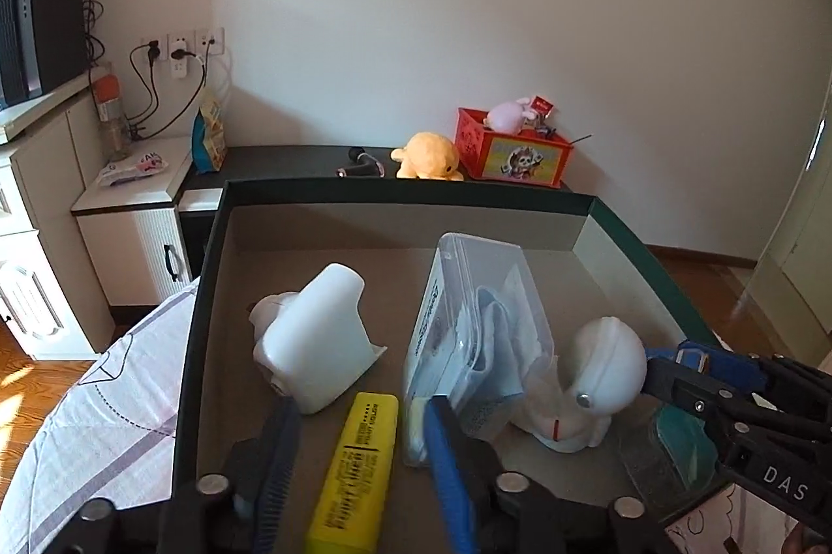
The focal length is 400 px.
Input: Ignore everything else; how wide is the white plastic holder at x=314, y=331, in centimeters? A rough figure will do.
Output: Roughly 5 cm.
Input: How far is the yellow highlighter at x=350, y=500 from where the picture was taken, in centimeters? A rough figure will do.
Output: Roughly 13 cm.
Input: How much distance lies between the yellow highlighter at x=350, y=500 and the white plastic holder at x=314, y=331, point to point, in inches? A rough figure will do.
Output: Roughly 3 in.
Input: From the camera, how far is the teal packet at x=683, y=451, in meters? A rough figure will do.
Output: Roughly 0.13 m.
